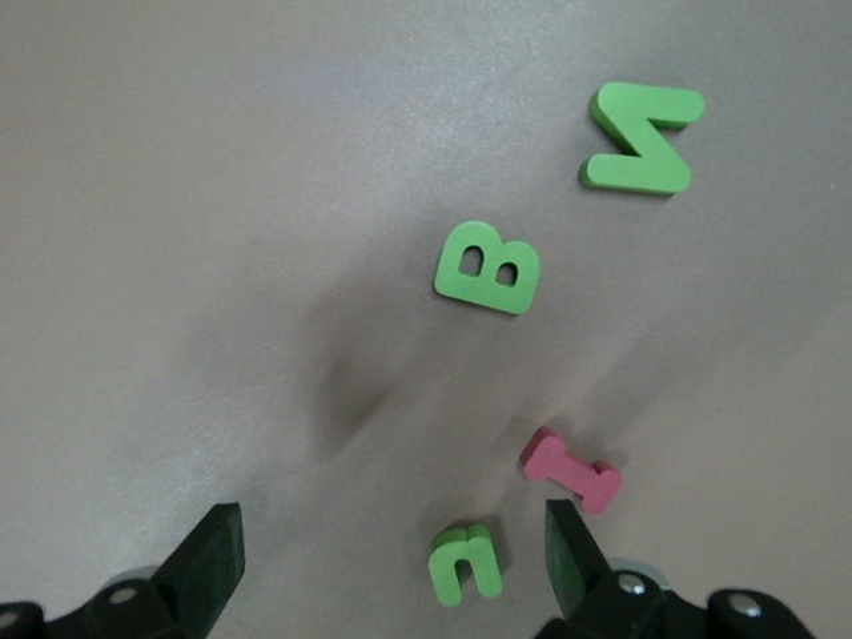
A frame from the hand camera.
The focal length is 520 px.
Turn the picture a quarter turn clockwise: would the small green letter @ (459, 545) be above or below the green n-shaped letter @ (629, 112)?
1: below
2: above
2

Which side edge of the image, right or left, would the green n-shaped letter @ (629, 112) reach first if pushed sideways along the shortest route out?
1: left
2: right
2

